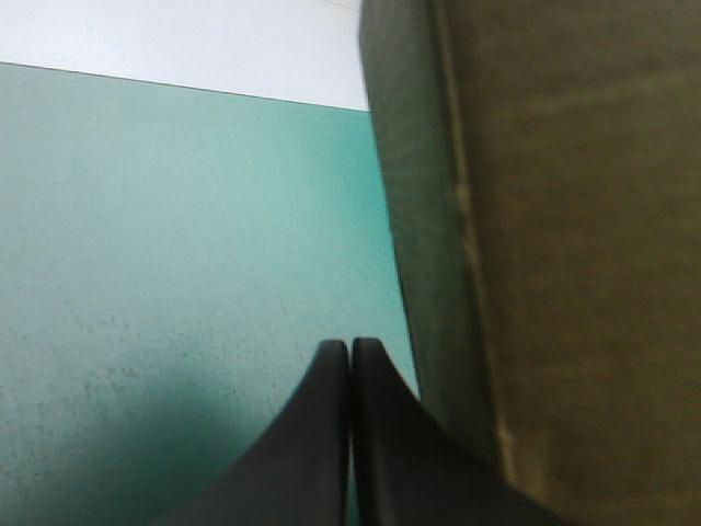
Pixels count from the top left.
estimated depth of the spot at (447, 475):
68 mm
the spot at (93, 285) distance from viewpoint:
437 mm
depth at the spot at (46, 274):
420 mm
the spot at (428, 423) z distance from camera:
82 mm
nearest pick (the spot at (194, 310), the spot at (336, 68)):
the spot at (194, 310)
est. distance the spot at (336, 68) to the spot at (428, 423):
781 mm
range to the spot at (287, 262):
539 mm
